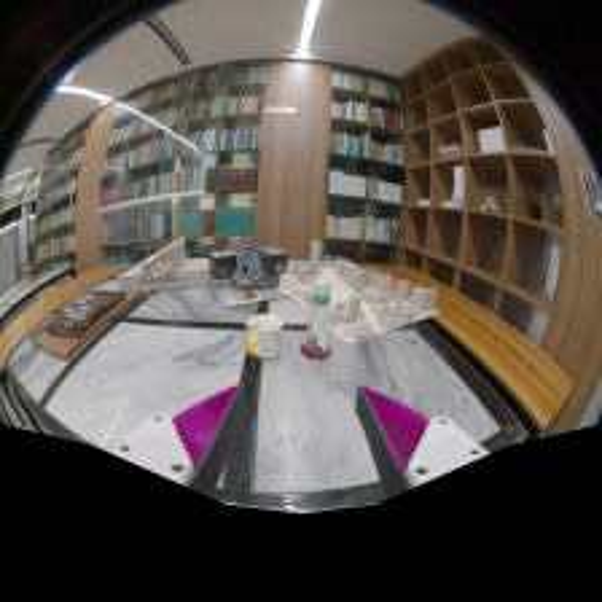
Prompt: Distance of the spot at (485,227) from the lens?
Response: 154.8 cm.

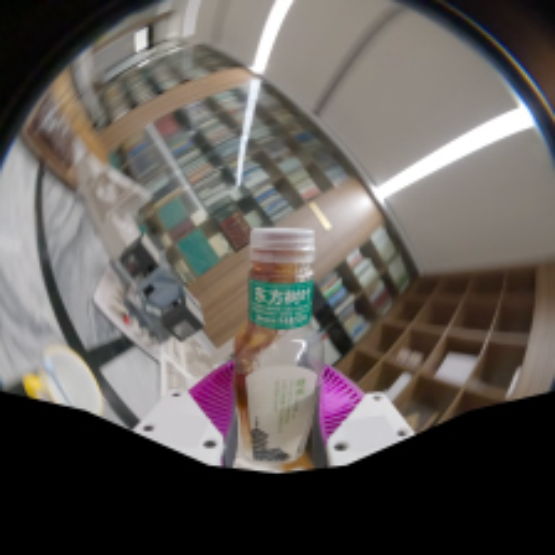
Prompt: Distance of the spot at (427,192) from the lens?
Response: 200.4 cm.

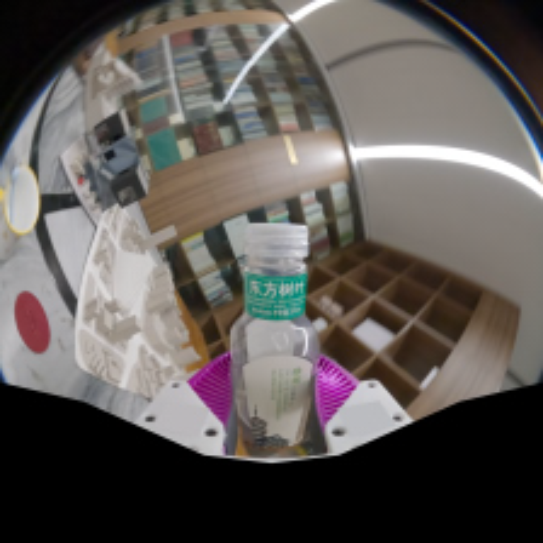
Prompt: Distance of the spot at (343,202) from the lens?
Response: 273.8 cm.

